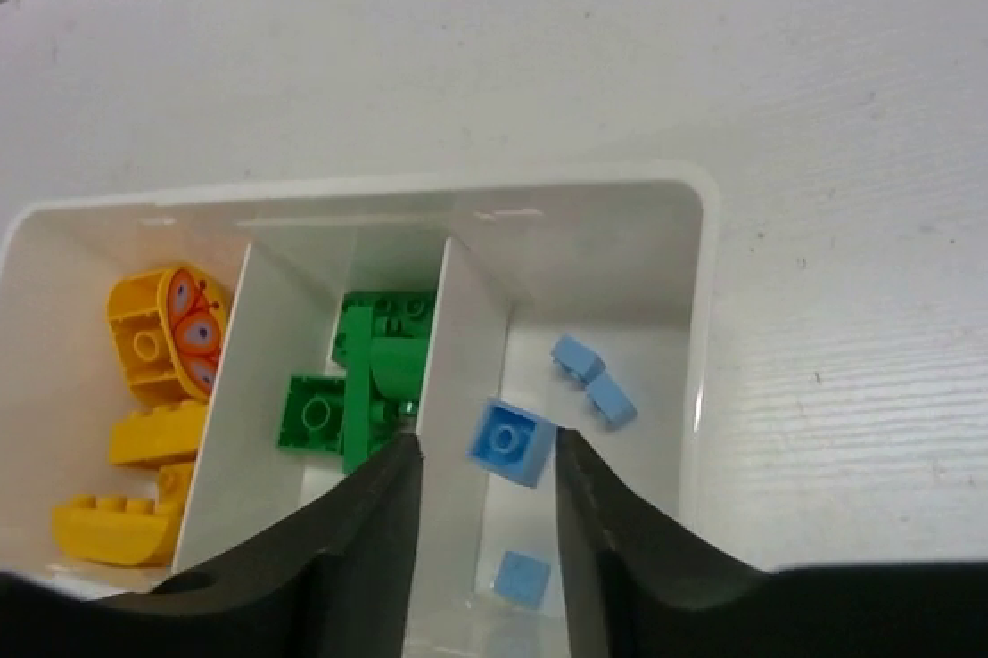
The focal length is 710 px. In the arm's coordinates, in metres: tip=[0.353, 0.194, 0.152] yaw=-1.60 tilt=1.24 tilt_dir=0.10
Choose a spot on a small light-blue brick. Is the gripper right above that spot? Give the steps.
Small light-blue brick: pixel (573, 355)
Spot straight below the gripper: (624, 515)
Offset right in the image: about -0.010 m
Offset up in the image: about 0.056 m
Image right, in the arm's axes = (cos(yaw), sin(yaw)) = (cos(-1.60), sin(-1.60)) = (-0.029, -1.000)
Image up, in the arm's axes = (-sin(yaw), cos(yaw)) = (1.000, -0.029)
Move = offset right * image right + offset up * image up = -0.010 * (-0.029, -1.000) + 0.056 * (1.000, -0.029) = (0.056, 0.008) m
Target = tip + move = (0.353, 0.194) + (0.056, 0.008) = (0.409, 0.202) m
Distance to move = sqrt(0.056^2 + 0.008^2) = 0.057 m
Lined up (within 0.02 m)? 0.057 >= 0.02, so no
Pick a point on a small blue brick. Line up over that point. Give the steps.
Small blue brick: pixel (514, 439)
Spot straight below the gripper: (624, 515)
Offset right in the image: about -0.013 m
Offset up in the image: about 0.014 m
Image right, in the arm's axes = (cos(yaw), sin(yaw)) = (cos(-1.60), sin(-1.60)) = (-0.029, -1.000)
Image up, in the arm's axes = (-sin(yaw), cos(yaw)) = (1.000, -0.029)
Move = offset right * image right + offset up * image up = -0.013 * (-0.029, -1.000) + 0.014 * (1.000, -0.029) = (0.014, 0.013) m
Target = tip + move = (0.353, 0.194) + (0.014, 0.013) = (0.367, 0.207) m
Distance to move = sqrt(0.014^2 + 0.013^2) = 0.019 m
Lined up before the move (within 0.02 m)? 0.019 < 0.02, so yes
